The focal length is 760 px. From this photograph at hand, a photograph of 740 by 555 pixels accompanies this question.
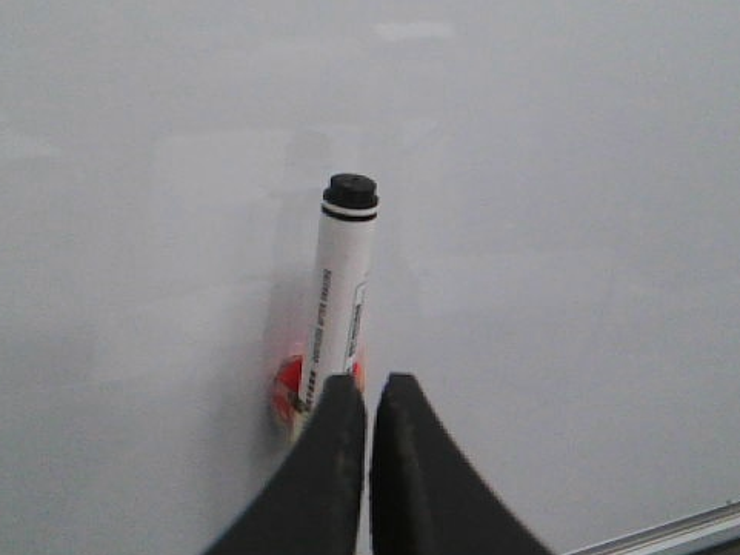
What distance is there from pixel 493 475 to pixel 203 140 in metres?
0.178

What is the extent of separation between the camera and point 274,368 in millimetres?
250

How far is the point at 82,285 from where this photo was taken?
21.4 cm

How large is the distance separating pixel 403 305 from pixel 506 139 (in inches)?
2.54

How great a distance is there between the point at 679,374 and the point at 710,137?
0.335 feet

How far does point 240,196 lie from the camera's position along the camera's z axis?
219mm

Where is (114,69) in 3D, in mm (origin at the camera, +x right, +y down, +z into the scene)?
(-65, -53, 190)

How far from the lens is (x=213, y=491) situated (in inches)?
10.35

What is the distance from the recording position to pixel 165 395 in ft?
0.786

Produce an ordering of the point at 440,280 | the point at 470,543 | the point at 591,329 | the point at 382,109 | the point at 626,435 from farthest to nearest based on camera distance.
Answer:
the point at 626,435 → the point at 591,329 → the point at 440,280 → the point at 382,109 → the point at 470,543

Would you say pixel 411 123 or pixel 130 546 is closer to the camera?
pixel 411 123

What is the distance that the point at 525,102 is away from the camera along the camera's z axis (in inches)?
9.30

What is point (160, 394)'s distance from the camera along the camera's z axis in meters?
0.239

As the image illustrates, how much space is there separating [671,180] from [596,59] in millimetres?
60

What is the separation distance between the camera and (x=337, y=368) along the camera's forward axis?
0.215 meters

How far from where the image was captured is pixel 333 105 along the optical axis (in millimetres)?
215

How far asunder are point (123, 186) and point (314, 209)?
0.182ft

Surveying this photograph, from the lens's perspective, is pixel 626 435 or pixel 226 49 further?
pixel 626 435

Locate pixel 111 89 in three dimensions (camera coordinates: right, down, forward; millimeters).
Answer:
(-66, -48, 193)

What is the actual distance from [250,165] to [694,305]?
19.0 centimetres

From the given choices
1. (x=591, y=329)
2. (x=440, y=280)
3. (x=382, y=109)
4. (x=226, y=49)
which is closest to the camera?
(x=226, y=49)

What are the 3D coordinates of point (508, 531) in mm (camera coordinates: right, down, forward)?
(13, 25, 77)

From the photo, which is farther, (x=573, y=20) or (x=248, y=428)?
(x=248, y=428)
